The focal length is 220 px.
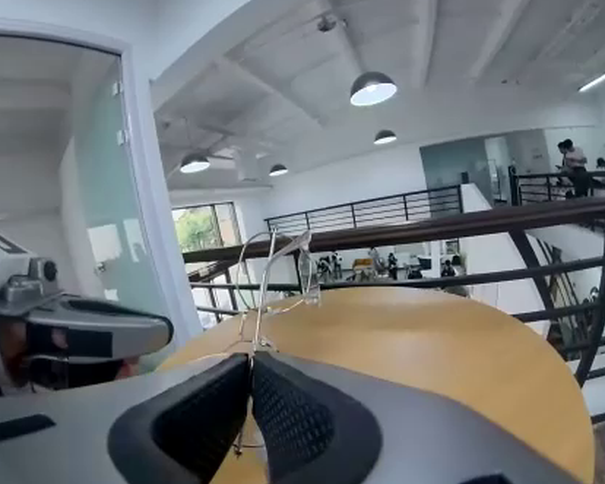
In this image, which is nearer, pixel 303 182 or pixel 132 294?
pixel 132 294

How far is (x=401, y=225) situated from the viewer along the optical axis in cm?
78.7

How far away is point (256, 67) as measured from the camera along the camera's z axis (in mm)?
2486

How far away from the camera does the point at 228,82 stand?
2.538 m

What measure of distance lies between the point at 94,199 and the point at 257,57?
2.662m

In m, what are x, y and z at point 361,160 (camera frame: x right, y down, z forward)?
(1.283, -1.709, 4.574)

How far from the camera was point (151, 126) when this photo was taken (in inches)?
36.92

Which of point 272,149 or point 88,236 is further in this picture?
point 272,149

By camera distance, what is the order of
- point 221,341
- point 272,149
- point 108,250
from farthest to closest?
point 272,149 → point 108,250 → point 221,341

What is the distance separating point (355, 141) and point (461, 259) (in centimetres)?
341.6

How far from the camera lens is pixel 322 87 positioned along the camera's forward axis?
3317 mm

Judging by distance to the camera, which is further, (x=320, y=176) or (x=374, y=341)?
(x=320, y=176)

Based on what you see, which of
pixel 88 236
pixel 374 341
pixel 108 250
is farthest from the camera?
pixel 108 250

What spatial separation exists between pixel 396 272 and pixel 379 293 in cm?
501.1

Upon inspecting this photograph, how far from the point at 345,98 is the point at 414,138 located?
1539 millimetres

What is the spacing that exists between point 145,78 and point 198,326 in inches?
59.07

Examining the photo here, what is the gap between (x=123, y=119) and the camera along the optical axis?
822 millimetres

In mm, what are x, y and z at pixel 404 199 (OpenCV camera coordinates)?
(2097, -854, 4463)

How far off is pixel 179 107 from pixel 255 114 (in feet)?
4.459

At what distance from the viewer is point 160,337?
134 mm

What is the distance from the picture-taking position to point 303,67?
2754 mm

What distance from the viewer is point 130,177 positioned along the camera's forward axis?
87.4 cm

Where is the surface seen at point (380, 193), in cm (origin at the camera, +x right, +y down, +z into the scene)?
(165.9, -100.0, 462.5)
